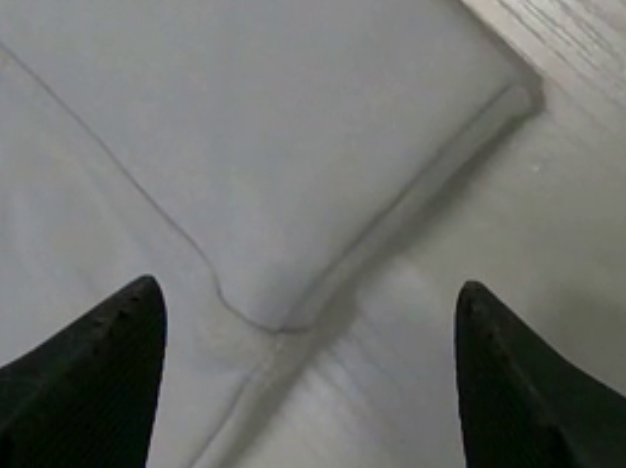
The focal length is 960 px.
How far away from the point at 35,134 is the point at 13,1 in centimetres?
2.9

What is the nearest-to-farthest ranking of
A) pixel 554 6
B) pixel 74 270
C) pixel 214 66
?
pixel 554 6, pixel 214 66, pixel 74 270

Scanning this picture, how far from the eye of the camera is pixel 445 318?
0.175 m

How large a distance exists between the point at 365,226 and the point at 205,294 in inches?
1.52

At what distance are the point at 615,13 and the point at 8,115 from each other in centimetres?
13.1

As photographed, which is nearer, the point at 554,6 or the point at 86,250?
the point at 554,6

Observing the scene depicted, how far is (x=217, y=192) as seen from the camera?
0.192 meters

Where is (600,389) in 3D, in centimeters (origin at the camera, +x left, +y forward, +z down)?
(-3.0, 10.0, 1.6)

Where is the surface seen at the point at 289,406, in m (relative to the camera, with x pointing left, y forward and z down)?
(0.004, 0.192, 0.034)

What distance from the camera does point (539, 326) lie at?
0.168 m

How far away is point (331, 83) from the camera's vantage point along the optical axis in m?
0.177

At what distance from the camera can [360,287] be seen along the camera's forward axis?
0.596ft

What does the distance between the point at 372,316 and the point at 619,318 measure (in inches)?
1.79

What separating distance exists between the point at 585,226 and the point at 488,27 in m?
0.038

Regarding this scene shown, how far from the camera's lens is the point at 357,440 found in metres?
0.186

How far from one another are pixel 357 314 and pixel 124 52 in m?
0.072

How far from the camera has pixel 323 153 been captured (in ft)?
0.592

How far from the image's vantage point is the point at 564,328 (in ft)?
0.544

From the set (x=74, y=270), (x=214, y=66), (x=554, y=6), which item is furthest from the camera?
(x=74, y=270)

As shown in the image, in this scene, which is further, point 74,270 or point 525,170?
point 74,270

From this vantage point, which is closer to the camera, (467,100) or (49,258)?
(467,100)

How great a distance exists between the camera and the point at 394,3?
6.68 inches

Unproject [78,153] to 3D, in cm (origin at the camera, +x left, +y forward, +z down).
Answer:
(5.0, 20.5, -1.7)
